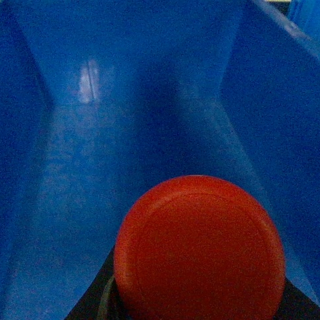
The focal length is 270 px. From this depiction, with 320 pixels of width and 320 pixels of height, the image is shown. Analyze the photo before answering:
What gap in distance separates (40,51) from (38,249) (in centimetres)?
28.8

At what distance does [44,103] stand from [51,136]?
2.60 inches

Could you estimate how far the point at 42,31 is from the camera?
0.379 meters

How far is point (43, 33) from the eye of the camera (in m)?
0.381

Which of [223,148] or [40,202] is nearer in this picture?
[40,202]

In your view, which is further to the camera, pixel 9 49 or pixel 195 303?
pixel 9 49

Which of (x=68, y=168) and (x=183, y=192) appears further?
(x=68, y=168)

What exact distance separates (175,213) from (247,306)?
0.026m

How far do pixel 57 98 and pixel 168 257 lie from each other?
453mm

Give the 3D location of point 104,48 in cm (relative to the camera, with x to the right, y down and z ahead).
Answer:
(-8.5, -17.0, 40.7)

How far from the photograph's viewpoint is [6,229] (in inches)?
11.22

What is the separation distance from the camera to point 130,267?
6.3 centimetres

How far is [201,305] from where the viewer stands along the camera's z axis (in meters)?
0.060

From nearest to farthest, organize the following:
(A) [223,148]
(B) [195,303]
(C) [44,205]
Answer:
(B) [195,303] → (C) [44,205] → (A) [223,148]

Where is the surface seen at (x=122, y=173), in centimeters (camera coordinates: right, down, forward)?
(-5.2, 1.8, 37.3)

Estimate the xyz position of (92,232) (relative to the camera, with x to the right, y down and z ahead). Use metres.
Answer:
(-0.080, 0.085, 0.311)

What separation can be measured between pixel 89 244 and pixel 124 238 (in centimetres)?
25.8

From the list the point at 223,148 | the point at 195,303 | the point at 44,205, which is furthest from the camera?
the point at 223,148

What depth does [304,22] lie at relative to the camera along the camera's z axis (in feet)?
2.451

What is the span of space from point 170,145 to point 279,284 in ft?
1.165

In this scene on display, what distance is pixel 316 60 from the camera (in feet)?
0.846

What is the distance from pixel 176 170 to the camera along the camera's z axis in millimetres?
380

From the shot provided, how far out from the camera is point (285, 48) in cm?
30.3
